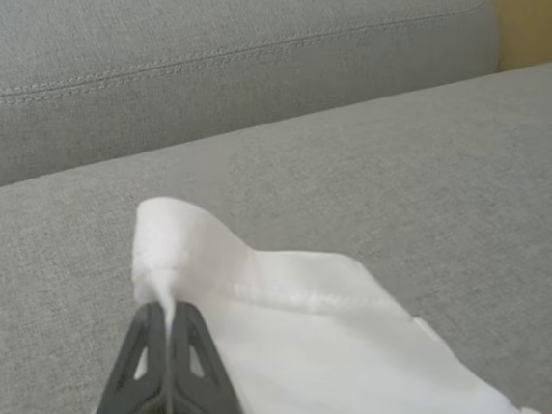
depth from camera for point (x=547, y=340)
About 17.0 centimetres
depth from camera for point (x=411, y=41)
About 46.6 centimetres
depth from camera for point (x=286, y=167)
About 22.9 centimetres
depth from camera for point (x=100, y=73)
About 33.4 centimetres
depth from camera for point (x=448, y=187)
About 22.7 centimetres
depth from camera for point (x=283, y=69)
About 40.4 centimetres
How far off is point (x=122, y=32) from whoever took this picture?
About 35.0 centimetres
